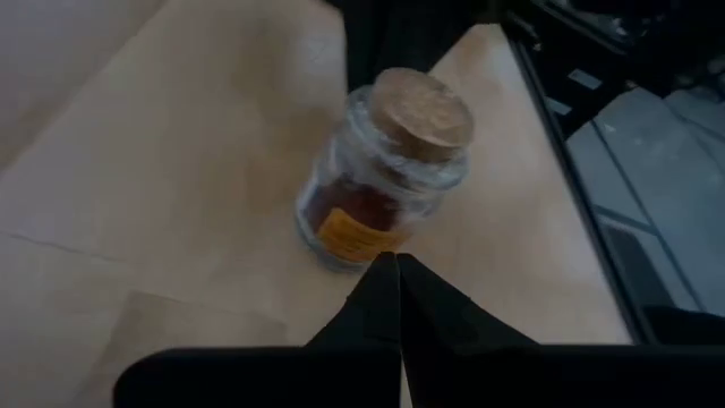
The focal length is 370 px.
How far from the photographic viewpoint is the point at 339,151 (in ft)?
0.319

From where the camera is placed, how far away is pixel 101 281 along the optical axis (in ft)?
0.287

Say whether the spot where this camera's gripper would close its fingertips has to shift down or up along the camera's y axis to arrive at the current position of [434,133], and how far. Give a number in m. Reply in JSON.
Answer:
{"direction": "up", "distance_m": 0.036}

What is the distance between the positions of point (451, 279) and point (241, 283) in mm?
72

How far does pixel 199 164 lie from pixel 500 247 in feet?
0.389

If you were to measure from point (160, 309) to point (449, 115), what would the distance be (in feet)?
0.280

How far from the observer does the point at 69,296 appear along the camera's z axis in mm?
83

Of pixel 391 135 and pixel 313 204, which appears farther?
pixel 313 204

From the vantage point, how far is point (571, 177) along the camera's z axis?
0.218m

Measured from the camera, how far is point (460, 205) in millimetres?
159

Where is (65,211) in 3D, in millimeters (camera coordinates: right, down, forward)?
(-77, 1, 93)

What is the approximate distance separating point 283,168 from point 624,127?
2958 mm

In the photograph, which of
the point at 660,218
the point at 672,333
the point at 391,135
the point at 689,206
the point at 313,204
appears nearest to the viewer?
the point at 391,135

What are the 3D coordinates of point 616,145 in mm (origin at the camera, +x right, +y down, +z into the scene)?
(1541, -378, 2228)

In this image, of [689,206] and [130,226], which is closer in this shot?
[130,226]

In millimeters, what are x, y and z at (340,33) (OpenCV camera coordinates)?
(-14, -97, 203)

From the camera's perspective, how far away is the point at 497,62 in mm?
277

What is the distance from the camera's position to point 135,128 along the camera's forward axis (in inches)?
4.55

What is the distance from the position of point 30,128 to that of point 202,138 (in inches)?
1.75

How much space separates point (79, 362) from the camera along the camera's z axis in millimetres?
77

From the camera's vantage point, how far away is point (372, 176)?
91 millimetres

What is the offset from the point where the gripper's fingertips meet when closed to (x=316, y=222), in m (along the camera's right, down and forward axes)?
(-0.025, -0.014, 0.001)

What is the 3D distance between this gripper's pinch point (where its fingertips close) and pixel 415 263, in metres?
0.013

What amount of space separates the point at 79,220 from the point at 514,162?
191 mm

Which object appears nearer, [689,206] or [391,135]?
[391,135]

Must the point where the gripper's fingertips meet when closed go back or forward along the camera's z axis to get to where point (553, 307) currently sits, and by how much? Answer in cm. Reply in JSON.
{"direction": "forward", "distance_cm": 3.6}

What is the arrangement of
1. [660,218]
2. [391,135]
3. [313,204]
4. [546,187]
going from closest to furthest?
[391,135]
[313,204]
[546,187]
[660,218]
